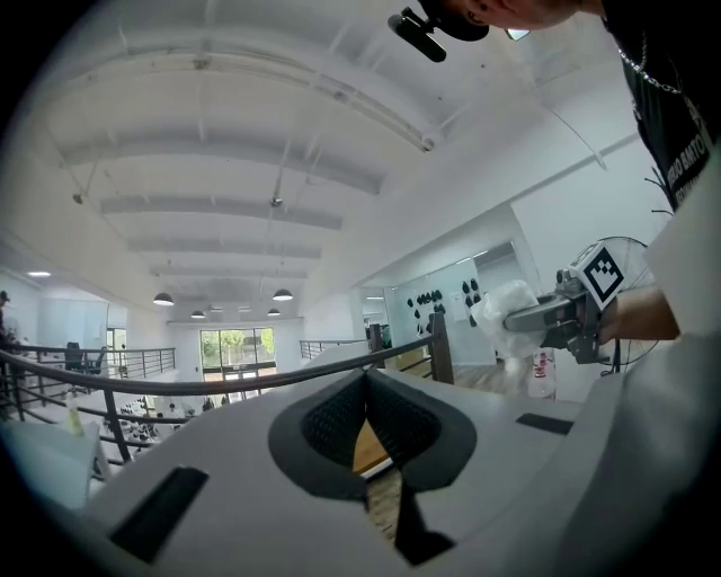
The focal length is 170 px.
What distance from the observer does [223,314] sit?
5249 millimetres

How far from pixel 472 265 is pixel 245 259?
5702 millimetres

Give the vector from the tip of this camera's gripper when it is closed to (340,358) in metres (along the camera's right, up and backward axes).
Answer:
(-0.312, -1.029, -2.343)

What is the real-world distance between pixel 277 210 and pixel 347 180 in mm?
1617

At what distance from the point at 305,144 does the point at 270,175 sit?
0.779m

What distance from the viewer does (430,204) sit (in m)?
1.922

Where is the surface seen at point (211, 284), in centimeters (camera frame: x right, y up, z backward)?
(-512.1, 10.3, -472.9)

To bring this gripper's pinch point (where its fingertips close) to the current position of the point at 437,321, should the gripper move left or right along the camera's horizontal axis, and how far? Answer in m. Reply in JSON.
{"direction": "right", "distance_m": 0.906}

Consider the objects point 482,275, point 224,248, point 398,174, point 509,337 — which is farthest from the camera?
point 482,275

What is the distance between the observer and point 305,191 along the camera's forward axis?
2715 millimetres

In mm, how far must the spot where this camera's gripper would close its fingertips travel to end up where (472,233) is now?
2458

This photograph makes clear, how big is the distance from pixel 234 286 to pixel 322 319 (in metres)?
3.520

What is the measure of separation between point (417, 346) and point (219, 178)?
3.604 m

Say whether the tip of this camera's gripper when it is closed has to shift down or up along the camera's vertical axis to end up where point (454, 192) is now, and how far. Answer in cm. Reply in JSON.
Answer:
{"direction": "up", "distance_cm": 114.2}

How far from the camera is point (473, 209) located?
1.488 m

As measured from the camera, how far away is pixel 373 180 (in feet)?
8.742

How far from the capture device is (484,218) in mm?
1534

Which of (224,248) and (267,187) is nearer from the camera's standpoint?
(267,187)

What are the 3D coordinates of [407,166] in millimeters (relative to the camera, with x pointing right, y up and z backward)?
(691, 1813, -2179)

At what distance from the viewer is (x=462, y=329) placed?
3291 millimetres

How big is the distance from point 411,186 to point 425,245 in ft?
2.967

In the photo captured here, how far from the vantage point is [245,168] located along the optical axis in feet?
6.321

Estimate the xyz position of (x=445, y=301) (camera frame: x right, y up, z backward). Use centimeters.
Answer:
(192.7, -31.7, -363.5)

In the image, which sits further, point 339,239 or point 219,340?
point 219,340

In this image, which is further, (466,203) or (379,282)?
(379,282)

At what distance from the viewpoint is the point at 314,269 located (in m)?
5.378

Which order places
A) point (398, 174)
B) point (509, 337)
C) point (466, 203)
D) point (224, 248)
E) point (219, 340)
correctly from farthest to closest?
point (219, 340) > point (224, 248) > point (398, 174) > point (466, 203) > point (509, 337)
